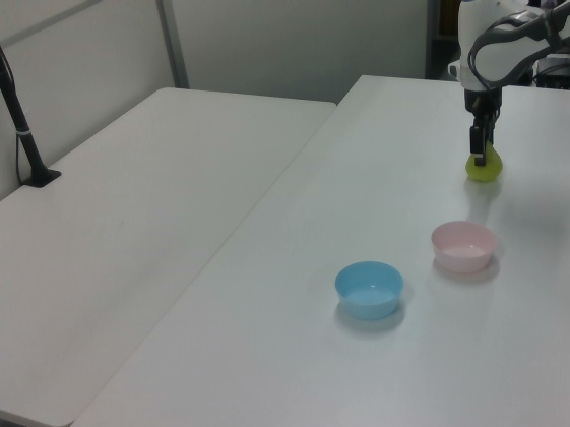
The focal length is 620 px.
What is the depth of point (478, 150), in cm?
128.6
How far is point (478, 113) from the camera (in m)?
1.268
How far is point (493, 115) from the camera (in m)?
1.307
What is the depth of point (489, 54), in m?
1.069
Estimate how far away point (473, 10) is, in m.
1.138
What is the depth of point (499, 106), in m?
1.266
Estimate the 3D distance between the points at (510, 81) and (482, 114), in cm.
17.6
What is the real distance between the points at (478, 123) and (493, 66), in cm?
21.2
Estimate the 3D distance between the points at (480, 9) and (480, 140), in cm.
25.8
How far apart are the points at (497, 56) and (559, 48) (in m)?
0.101
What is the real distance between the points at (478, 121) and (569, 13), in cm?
33.6
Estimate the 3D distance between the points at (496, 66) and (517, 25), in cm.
8.4
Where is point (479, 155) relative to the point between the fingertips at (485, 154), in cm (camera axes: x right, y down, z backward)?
-2.6, 1.0, 5.3
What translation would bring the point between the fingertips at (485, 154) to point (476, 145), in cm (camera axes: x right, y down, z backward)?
-3.5, -0.8, 6.1
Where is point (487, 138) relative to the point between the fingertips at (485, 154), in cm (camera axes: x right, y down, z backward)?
-1.4, -2.1, 7.2
